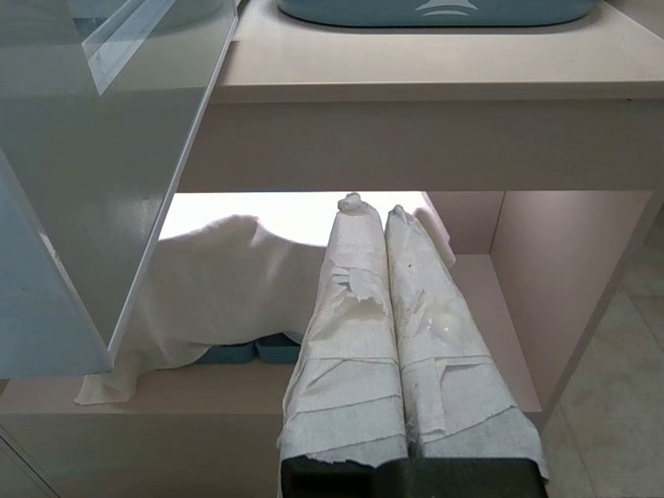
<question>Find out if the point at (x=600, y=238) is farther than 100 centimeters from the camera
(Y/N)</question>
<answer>N</answer>
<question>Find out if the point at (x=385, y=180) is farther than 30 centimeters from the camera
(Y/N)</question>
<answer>Y</answer>
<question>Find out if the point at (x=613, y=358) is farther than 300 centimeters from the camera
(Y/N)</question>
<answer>N</answer>
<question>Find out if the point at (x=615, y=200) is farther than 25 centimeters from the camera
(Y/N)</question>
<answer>Y</answer>
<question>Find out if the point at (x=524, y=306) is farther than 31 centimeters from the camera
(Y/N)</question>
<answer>Y</answer>
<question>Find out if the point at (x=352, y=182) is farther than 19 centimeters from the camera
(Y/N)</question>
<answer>Y</answer>
